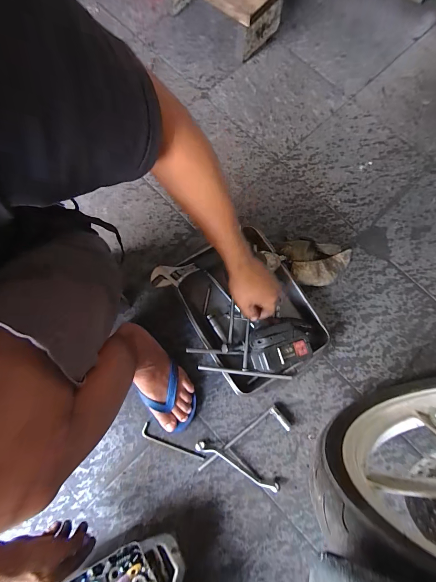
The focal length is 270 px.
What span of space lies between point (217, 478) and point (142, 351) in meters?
0.31

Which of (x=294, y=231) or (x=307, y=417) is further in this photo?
(x=294, y=231)

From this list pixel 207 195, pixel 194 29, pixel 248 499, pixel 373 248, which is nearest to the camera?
pixel 207 195

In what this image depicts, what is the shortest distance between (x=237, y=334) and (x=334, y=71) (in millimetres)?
816

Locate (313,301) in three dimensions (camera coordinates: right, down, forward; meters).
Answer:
(0.233, 0.030, 0.661)

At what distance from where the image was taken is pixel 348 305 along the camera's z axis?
654mm

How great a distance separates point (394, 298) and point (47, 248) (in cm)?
71.3

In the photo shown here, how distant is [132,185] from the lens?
74.1 cm

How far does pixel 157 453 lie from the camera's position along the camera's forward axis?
57.5 cm

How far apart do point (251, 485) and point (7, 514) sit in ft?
1.67

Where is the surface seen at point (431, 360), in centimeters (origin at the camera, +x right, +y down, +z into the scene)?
(50.0, 16.6, 62.7)

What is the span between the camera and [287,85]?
0.81 m

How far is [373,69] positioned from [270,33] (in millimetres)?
311

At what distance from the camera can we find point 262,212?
0.72 meters

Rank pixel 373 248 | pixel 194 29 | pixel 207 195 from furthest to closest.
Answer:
pixel 194 29, pixel 373 248, pixel 207 195

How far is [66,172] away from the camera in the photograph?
211 millimetres

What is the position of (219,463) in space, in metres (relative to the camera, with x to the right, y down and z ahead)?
(0.004, 0.371, 0.566)

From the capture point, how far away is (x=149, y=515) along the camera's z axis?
21.18 inches

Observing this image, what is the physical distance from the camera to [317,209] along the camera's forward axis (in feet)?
2.35

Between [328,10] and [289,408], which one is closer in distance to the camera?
[289,408]

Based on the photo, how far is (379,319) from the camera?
64.5 cm

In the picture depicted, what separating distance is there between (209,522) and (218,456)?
0.413 feet

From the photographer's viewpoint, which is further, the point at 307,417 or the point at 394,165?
the point at 394,165
